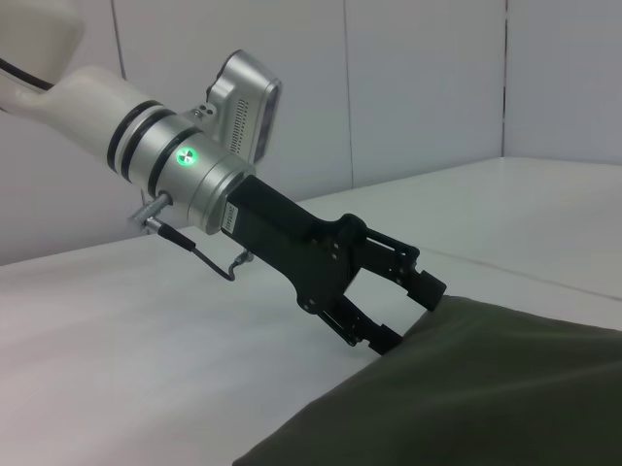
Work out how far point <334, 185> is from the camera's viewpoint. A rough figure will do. 105 cm
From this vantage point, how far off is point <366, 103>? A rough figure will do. 104 cm
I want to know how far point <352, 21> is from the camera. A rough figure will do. 99 cm
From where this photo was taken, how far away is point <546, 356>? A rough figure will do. 40 cm
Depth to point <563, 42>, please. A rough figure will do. 110 cm
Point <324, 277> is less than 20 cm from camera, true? no
